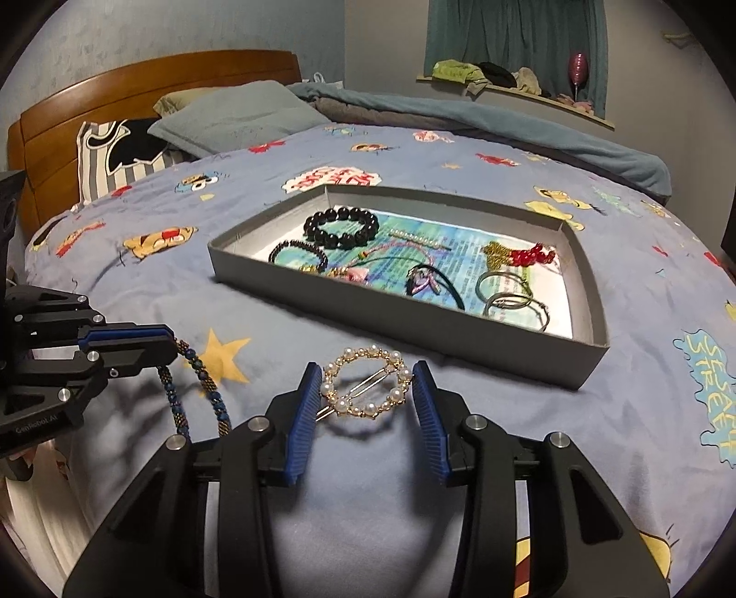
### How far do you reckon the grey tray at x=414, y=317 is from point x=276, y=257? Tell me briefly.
~16.0 centimeters

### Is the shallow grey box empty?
No, there are bracelets and other accessories in it.

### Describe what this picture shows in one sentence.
A black gripper with blue pads holds a round pearl hair clip over a bed with a cartoon-patterned cover, while another gripper at the left holds a beaded strand and a shallow grey box of jewellery sits behind.

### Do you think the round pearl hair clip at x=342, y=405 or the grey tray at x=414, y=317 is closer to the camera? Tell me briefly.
The round pearl hair clip, it seems.

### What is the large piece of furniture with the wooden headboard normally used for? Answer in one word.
Sleeping

